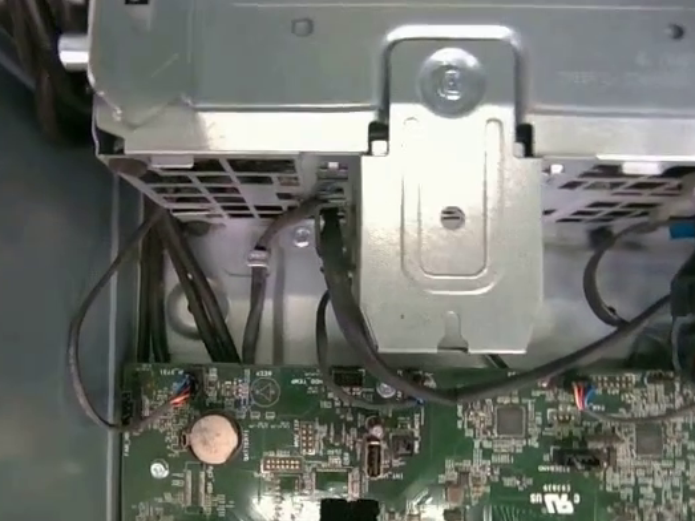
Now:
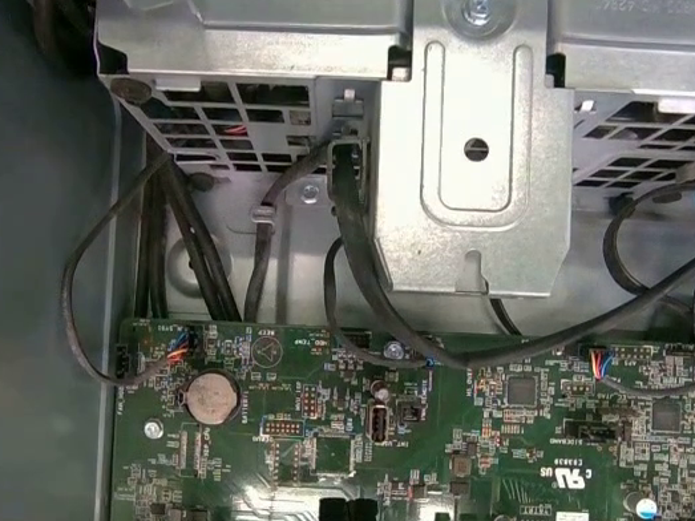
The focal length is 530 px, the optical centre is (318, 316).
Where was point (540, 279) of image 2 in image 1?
[516, 337]
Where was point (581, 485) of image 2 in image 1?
[570, 510]
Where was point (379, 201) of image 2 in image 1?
[363, 269]
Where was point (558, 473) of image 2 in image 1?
[548, 499]
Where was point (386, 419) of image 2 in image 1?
[380, 454]
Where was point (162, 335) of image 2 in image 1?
[164, 379]
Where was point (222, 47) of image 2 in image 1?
[212, 127]
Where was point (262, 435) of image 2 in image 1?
[263, 471]
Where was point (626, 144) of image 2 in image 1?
[598, 192]
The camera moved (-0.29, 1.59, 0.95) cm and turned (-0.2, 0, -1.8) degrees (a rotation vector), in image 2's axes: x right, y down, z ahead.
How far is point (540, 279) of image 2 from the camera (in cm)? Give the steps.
In image 1: (516, 337)
Lens distortion: small
With the camera's turn undone = (516, 337) rotated by (0.2, 0, 1.8) degrees = (515, 341)
Parallax in y = 341 − 279 = 62 px
Pixels from centre = 341 − 316 = 25 px
Depth = (focal length × move down − pixels from centre × move ahead) / parallax = (530 × 1.59 − 25 × 0.95) / 62 = (842.7 − 23.75) / 62 = 818.95 / 62 = 13.2 cm
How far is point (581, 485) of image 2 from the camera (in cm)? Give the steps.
In image 1: (570, 510)
Lens distortion: small
With the camera's turn undone = (570, 510) rotated by (0.2, 0, 1.8) degrees = (563, 516)
Parallax in y = 516 − 485 = 31 px
Pixels from centre = 516 − 316 = 200 px
Depth = (focal length × move down − pixels from centre × move ahead) / parallax = (530 × 1.59 − 200 × 0.95) / 31 = (842.7 − 190) / 31 = 652.7 / 31 = 21.1 cm
